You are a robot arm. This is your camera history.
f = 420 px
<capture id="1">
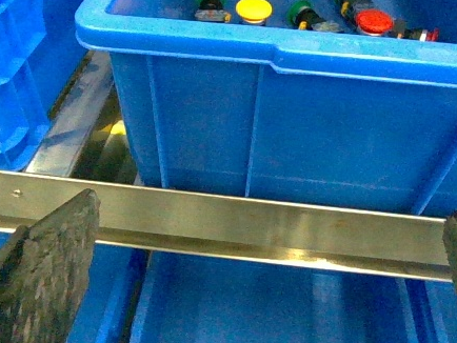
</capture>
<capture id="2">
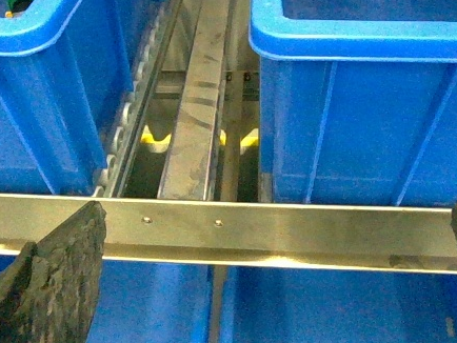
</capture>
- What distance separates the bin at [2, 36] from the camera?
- Approximately 22 cm.
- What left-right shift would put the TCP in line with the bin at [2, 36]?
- 13 cm to the left.
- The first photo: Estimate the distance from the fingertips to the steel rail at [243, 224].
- Approximately 22 cm.
